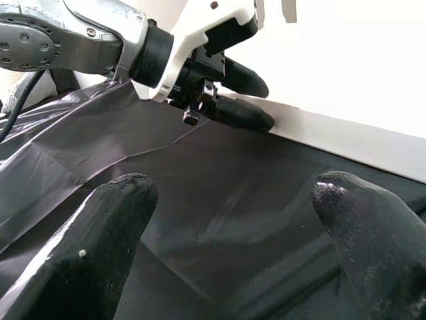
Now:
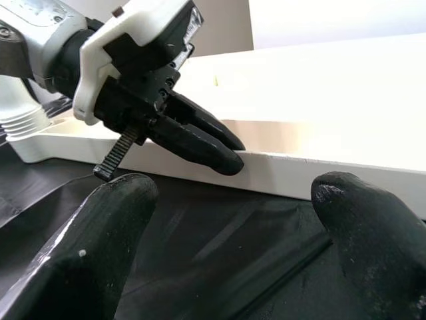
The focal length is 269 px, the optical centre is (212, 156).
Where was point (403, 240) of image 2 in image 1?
on the gripper
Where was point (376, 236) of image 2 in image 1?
on the gripper
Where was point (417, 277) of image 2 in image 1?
on the gripper
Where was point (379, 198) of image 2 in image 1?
on the gripper
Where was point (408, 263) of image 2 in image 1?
on the gripper
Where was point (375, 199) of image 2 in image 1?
on the gripper
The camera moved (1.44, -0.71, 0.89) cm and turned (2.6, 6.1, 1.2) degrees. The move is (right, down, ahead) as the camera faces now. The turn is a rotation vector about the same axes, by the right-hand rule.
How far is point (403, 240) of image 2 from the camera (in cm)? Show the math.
Same point in image 1: it moves with the camera, so can't triangulate
Depth by eye ≈ 6.0 cm
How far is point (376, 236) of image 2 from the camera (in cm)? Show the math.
Same point in image 1: it moves with the camera, so can't triangulate
Depth by eye ≈ 6.7 cm
